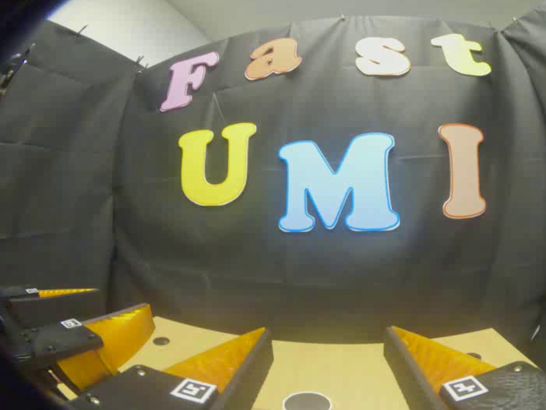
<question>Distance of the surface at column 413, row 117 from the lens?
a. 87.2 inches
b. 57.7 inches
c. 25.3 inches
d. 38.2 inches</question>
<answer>c.</answer>
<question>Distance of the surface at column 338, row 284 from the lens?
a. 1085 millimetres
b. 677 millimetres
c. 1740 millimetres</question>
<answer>b.</answer>
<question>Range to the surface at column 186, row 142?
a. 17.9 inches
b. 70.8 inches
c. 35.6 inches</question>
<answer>c.</answer>
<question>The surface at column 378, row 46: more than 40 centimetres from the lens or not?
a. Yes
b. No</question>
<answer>a.</answer>
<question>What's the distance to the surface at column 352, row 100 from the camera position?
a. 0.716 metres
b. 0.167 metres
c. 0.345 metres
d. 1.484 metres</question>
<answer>a.</answer>
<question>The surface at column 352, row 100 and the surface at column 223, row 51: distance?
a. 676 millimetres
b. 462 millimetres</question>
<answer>a.</answer>
